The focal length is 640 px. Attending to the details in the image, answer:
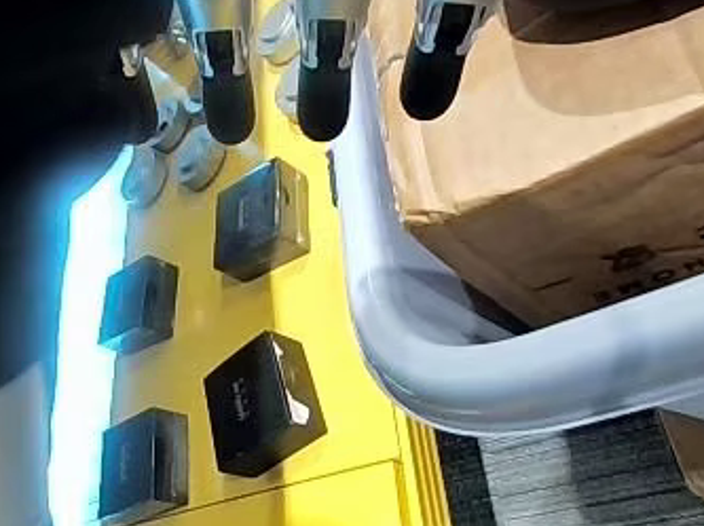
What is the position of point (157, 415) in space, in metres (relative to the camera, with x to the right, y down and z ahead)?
(-0.208, 0.163, 0.667)

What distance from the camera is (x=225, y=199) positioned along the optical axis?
742 mm

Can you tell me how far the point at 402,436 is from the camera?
23.46 inches

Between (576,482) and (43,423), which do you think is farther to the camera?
(576,482)

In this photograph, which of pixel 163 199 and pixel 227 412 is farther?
pixel 163 199

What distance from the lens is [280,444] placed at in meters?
0.588

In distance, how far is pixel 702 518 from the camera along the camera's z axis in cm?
68.4

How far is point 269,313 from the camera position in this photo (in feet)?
2.207

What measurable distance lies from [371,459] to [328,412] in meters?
0.056

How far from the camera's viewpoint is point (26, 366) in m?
0.068

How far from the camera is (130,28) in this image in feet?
0.209

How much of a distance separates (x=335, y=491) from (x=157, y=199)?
0.456 m

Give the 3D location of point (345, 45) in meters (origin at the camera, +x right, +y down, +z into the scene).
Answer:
(-0.002, -0.048, 0.140)

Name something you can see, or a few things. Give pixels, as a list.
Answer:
- brown cardboard box (628,104)

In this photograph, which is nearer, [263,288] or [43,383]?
[43,383]

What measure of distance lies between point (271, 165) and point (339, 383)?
0.260 meters

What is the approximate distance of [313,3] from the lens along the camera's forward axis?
0.421 ft
